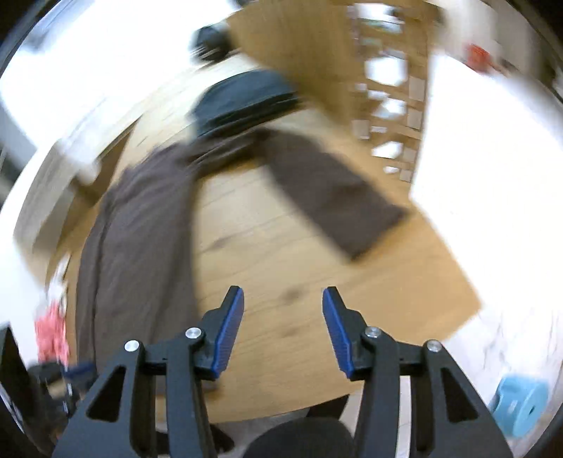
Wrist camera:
Question: What's the camera's distance to the surface at <389, 296>, in m? Answer in a sentence.
Answer: The z-distance from the camera to the surface at <389, 296> is 0.163 m.

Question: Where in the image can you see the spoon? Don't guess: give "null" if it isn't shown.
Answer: null

Question: Find the wooden table. Give the pixel, then the depth in m. Don't guess: give "null" if it isn't shown.
Answer: <281, 247>, 0.218 m

